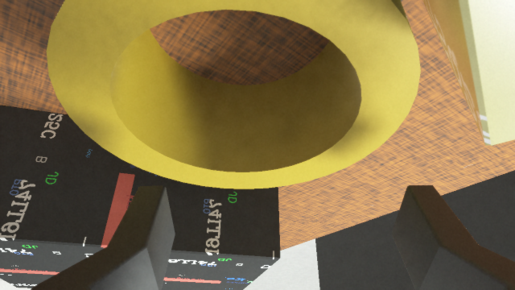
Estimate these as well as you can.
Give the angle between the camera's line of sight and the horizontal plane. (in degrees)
33°.

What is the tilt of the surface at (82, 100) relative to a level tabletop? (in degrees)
0°.

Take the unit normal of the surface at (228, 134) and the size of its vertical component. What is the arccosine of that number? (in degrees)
90°.

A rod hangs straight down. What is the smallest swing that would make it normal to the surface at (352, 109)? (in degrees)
90°.

